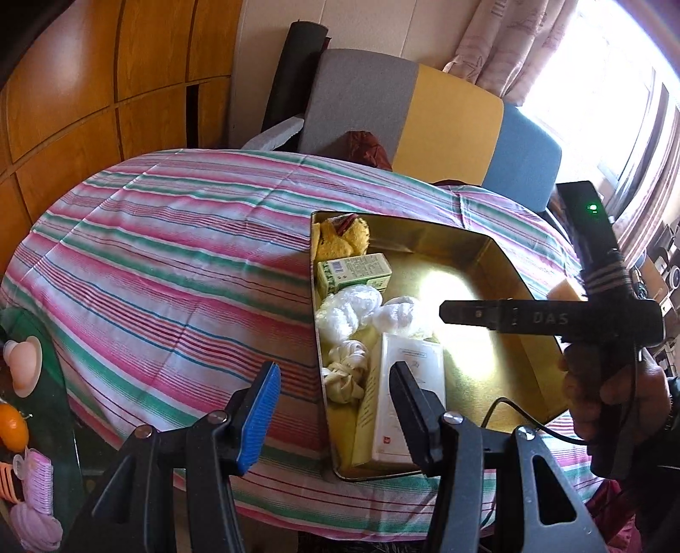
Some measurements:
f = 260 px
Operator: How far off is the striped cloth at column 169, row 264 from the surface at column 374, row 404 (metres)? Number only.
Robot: 0.274
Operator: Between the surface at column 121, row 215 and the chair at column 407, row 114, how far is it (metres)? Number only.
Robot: 0.963
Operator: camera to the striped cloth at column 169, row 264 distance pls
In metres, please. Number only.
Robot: 0.270
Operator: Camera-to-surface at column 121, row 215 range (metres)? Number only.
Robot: 0.312
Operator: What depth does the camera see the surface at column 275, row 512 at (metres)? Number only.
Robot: 0.141
